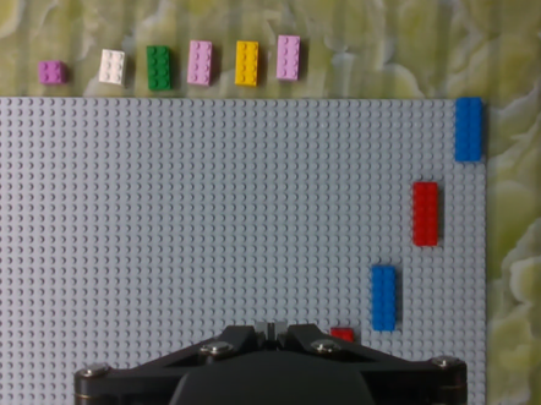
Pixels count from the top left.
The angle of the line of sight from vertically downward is 2 degrees.
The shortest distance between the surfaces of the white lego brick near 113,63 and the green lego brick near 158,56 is 17 millimetres.
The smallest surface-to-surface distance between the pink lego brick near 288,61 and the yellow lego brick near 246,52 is 15 millimetres.
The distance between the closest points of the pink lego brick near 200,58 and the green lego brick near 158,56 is 13 millimetres.
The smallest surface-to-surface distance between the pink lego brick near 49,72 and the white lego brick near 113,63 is 26 millimetres.
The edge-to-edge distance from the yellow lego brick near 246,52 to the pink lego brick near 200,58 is 18 millimetres.
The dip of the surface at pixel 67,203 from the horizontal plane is 2 degrees.
